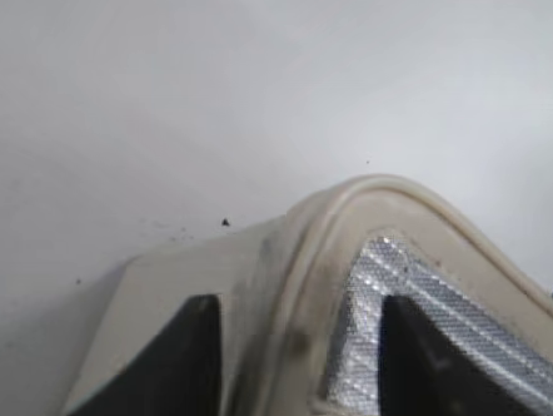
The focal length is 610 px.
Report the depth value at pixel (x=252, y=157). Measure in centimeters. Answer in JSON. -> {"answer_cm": 30.2}
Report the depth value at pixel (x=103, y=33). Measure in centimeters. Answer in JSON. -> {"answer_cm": 28.1}
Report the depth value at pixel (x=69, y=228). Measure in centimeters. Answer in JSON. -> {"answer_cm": 26.4}
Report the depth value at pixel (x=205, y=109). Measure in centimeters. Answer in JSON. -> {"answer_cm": 29.6}
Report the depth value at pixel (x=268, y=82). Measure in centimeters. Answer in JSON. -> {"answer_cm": 31.2}
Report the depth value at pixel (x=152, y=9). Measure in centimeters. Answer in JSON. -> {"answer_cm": 29.2}
